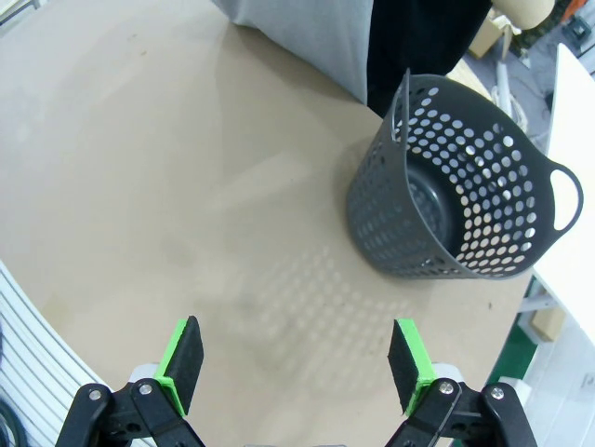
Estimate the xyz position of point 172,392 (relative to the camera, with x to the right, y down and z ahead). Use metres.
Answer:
(-0.041, 0.052, 0.096)

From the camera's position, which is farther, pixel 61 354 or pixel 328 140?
pixel 328 140

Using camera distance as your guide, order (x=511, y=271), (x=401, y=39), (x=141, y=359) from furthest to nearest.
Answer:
(x=401, y=39) > (x=141, y=359) > (x=511, y=271)

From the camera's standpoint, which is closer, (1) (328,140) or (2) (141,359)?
(2) (141,359)

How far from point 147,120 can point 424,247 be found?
42.3 cm

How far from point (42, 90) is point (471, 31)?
71.1 centimetres

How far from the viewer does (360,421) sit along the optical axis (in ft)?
1.382

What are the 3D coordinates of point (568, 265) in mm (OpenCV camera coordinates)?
(637, 77, 608)

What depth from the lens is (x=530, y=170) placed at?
360mm

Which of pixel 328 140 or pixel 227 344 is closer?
pixel 227 344

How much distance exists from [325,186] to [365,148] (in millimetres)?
102

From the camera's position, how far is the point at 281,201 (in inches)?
18.63

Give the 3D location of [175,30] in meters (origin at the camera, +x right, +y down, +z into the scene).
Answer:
(-0.225, -0.371, 0.511)

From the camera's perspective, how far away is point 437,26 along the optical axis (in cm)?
39.8

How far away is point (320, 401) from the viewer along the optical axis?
1.367ft

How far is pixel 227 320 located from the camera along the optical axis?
0.417 metres

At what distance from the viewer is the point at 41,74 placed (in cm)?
43.4

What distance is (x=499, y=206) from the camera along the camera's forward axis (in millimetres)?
416

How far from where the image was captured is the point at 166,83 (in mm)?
481

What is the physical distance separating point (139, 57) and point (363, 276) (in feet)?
1.697

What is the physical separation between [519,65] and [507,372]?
2479mm

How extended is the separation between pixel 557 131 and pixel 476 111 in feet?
2.049

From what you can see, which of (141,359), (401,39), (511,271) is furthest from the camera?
(401,39)
